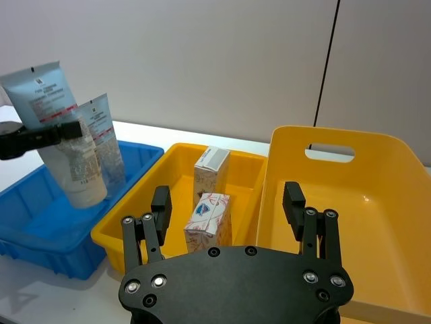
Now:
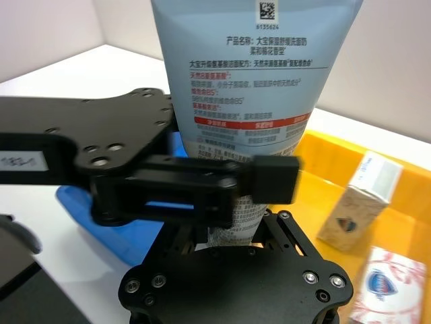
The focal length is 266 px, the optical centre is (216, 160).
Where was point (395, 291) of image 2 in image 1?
[209, 210]
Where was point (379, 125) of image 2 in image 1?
[241, 138]
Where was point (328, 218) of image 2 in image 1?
[193, 195]
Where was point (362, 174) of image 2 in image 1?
[203, 158]
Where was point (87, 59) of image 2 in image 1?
out of view
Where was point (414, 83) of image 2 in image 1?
[250, 105]
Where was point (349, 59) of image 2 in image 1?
[207, 93]
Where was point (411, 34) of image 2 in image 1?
[237, 74]
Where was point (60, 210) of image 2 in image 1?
out of view
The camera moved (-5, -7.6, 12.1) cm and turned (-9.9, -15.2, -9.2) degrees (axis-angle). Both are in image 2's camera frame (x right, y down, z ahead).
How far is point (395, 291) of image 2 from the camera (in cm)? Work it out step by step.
In image 1: (209, 210)
Lens distortion: small
Without the rotation = (209, 210) rotated by (9.9, 15.2, 9.2) degrees = (276, 168)
Shift in y = 168 - 291 = -123 px
Pixels from centre = 168 - 160 = 8 px
Depth = (focal length * move down - pixels from centre * move ahead) / shift = (266 * (-7.6) - 8 * 12.1) / (-123) = (-2021.6 - 96.8) / (-123) = -2118.4 / (-123) = 17.2 cm
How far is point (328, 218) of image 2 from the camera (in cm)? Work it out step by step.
In image 1: (193, 195)
Lens distortion: small
Without the rotation = (193, 195) rotated by (9.9, 15.2, 9.2) degrees = (262, 150)
Shift in y = 150 - 218 = -68 px
Pixels from centre = 150 - 160 = -10 px
Depth = (focal length * move down - pixels from centre * move ahead) / shift = (266 * (-7.6) - (-10) * 12.1) / (-68) = (-2021.6 - (-121)) / (-68) = -1900.6 / (-68) = 27.9 cm
